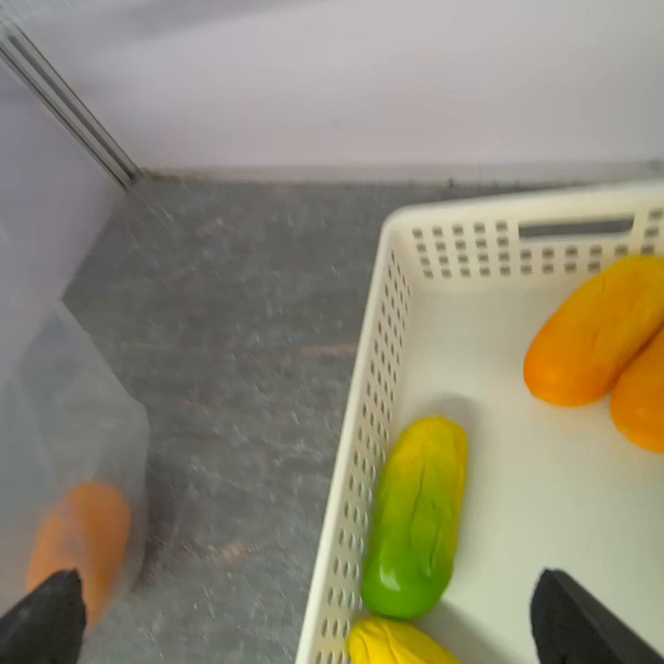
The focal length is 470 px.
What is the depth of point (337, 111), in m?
0.481
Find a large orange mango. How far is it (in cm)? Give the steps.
Position in the image: (608, 319)
Edge pixels: (542, 400), (660, 258)
Size in the image = √((660 - 542)² + (400 - 258)²) = 185 px
Real size ≈ 11.0 cm
Depth = focal length × real size / size in the image = 470 × 11.0 / 185 = 27.9 cm
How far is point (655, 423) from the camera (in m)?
0.263
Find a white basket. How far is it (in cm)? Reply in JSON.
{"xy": [585, 505], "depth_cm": 28.5}
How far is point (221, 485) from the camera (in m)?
0.400
